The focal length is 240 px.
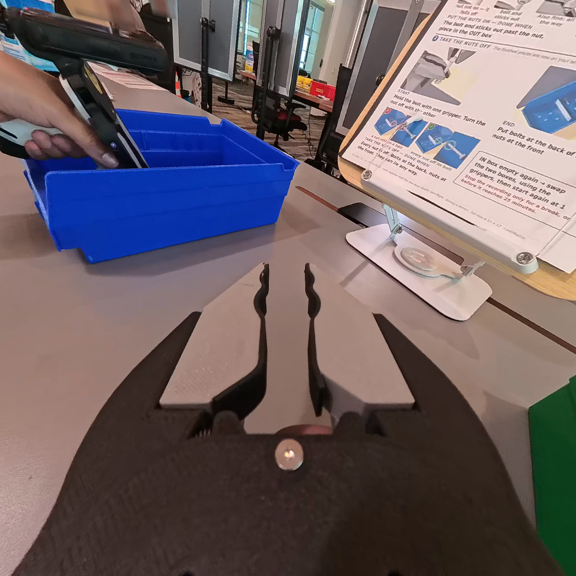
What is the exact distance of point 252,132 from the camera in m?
3.891

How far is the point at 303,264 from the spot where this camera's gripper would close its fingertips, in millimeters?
200

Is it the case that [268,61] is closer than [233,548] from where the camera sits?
No

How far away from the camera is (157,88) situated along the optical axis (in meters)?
1.013

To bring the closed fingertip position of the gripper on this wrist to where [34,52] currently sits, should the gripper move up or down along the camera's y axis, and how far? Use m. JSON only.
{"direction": "up", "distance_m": 0.199}

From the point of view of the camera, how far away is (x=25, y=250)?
0.257 meters

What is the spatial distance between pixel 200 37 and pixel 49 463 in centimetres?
137.7

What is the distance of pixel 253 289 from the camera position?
10.8 cm

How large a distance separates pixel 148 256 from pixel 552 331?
0.579 metres

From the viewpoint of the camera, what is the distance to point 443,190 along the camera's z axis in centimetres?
27.9

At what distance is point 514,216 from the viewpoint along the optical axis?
9.67 inches

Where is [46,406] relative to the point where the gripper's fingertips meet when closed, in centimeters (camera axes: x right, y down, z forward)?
(-16.4, 9.5, 1.2)

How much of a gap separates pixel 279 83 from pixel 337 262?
87.7cm

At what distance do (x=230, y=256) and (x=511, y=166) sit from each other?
1.082 ft

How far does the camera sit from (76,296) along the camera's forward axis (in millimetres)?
230

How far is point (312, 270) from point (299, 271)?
0.213 metres

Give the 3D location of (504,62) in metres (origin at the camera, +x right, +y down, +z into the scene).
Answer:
(0.233, -0.242, 0.260)

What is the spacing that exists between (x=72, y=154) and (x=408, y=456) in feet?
1.332

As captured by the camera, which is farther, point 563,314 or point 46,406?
point 563,314

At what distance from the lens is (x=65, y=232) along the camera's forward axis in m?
0.223

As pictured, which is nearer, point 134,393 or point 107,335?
point 134,393

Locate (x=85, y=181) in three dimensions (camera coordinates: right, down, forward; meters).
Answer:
(-0.171, -0.090, 0.203)

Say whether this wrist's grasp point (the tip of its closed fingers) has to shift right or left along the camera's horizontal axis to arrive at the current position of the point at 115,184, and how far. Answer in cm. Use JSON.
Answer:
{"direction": "left", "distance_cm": 15.6}

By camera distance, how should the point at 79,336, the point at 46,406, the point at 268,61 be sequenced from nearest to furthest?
1. the point at 46,406
2. the point at 79,336
3. the point at 268,61

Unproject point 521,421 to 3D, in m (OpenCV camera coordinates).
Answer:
(0.230, 0.132, 0.238)

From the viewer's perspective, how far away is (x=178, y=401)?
63 mm

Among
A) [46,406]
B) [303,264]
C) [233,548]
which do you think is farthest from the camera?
[303,264]
